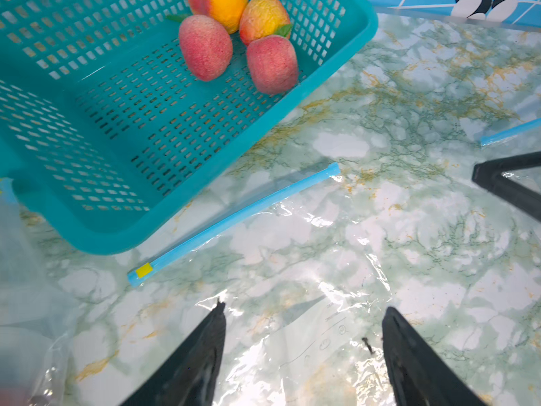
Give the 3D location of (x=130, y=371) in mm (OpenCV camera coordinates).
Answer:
(-136, 157, 256)

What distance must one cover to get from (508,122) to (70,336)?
0.68 m

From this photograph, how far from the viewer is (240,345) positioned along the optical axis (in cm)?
26.3

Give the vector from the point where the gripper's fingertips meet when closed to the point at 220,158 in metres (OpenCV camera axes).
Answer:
(-0.054, -0.082, 0.103)

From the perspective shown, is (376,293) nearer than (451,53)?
Yes

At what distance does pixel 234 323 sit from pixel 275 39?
313mm

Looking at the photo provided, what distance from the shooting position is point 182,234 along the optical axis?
0.28 meters

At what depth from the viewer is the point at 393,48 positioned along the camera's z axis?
36.3 cm

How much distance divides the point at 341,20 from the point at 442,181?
0.26 meters

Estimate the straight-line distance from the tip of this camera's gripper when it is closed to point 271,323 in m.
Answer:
0.19

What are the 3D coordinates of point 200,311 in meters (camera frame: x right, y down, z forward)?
(-0.075, 0.111, 0.269)

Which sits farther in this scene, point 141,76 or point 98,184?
point 141,76

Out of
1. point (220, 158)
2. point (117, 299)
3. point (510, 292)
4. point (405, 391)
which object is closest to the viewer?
point (405, 391)

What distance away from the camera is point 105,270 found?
27.3 cm

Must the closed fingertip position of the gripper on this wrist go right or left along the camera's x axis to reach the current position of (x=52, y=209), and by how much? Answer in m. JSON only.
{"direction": "left", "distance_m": 0.165}

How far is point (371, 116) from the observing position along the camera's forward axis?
0.33 m

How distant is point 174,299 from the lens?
0.886 feet

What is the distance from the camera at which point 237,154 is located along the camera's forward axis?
0.20 m

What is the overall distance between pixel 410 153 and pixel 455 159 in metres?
0.08

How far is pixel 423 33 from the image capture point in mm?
377

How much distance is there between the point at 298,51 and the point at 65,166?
0.31 meters

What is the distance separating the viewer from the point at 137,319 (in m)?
0.27

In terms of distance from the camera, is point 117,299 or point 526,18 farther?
point 526,18

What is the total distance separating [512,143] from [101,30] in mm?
637

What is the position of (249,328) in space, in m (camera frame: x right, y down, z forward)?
(-0.021, 0.131, 0.267)

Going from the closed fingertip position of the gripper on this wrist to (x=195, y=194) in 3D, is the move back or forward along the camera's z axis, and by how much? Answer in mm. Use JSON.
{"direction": "forward", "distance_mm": 96}

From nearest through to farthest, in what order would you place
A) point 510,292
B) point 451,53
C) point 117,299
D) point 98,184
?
point 98,184, point 117,299, point 510,292, point 451,53
